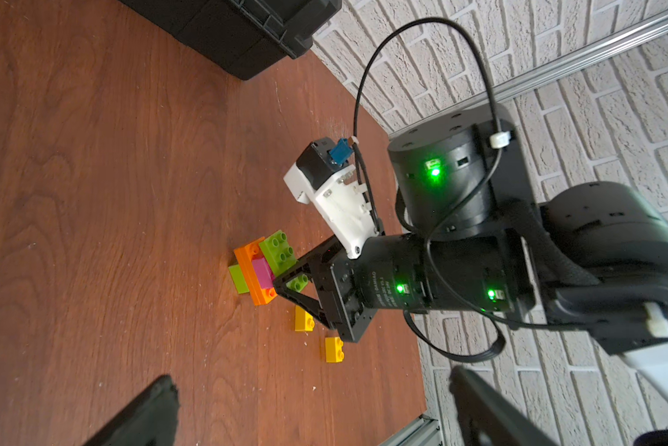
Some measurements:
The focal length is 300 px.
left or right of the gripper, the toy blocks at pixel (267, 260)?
left
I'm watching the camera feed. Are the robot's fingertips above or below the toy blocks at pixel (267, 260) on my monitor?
below
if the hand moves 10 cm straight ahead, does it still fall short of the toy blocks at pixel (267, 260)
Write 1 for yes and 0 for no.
1
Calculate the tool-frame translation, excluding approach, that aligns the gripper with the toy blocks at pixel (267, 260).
5.4 cm to the left / 9.5 cm down
